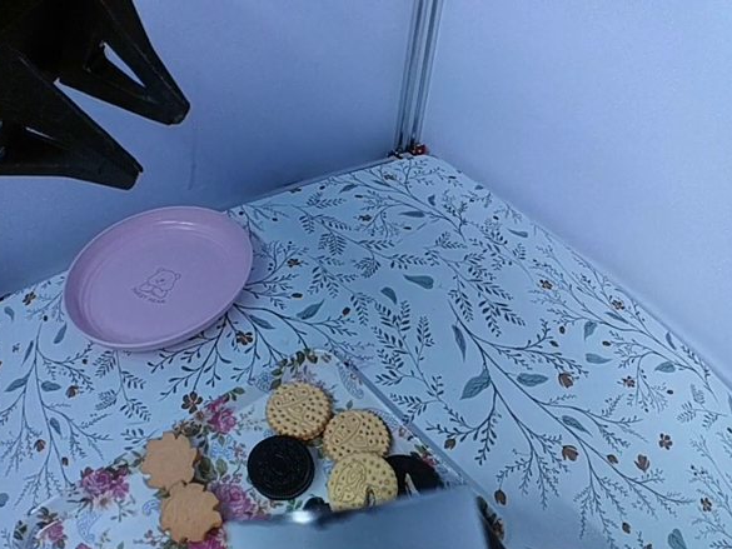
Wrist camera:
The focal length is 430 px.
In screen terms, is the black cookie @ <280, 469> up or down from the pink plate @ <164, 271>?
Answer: down
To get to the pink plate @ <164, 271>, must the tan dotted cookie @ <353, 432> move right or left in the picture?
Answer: left
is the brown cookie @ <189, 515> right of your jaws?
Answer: No.
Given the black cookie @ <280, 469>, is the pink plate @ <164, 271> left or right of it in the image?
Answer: left
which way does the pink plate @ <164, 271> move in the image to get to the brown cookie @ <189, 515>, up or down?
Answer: down
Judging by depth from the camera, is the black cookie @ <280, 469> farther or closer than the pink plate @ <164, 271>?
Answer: closer
